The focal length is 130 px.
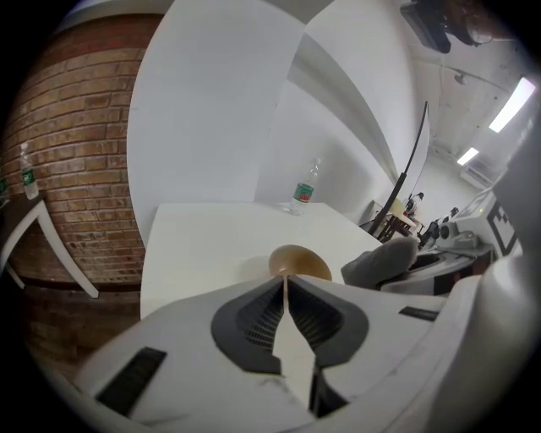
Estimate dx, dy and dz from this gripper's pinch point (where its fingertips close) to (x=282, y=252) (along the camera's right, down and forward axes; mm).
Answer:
(6, 23, 138)

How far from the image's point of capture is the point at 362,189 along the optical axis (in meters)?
1.365

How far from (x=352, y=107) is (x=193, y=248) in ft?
3.943

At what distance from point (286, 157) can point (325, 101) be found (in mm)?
441

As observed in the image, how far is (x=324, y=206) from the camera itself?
2.379 ft

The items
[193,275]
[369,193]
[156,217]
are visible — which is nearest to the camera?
[193,275]

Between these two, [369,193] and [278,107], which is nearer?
[278,107]

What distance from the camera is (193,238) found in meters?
0.255

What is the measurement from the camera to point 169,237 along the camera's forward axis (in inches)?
9.06

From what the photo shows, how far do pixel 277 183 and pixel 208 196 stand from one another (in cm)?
39.2

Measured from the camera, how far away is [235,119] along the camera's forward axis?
0.301 m

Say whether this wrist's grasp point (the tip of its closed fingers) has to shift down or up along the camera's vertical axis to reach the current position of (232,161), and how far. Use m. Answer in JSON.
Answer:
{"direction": "up", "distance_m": 0.217}

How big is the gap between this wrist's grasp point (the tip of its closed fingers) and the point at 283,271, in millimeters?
145

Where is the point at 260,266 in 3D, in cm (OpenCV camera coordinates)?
(-3.1, 10.9, 25.0)

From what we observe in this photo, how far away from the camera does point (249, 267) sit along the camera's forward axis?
241 millimetres

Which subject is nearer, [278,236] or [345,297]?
[345,297]

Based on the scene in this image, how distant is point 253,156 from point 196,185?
199 millimetres

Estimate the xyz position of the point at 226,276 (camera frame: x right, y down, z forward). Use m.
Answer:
(-0.089, 0.113, 0.207)

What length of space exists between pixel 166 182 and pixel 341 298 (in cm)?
43.1

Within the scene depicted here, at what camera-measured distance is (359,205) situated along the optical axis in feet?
5.153

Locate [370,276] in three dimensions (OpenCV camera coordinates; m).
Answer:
(0.090, 0.059, 0.097)

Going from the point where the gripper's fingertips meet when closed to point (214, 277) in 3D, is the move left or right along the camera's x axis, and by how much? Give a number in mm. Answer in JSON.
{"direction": "left", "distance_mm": 116}

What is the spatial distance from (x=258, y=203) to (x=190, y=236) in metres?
0.287

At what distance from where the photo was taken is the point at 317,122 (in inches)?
24.59

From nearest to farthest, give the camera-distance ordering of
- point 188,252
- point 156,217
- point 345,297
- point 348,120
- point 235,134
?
point 345,297
point 188,252
point 156,217
point 235,134
point 348,120

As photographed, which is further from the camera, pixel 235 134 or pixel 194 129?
pixel 235 134

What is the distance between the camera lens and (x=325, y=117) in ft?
2.077
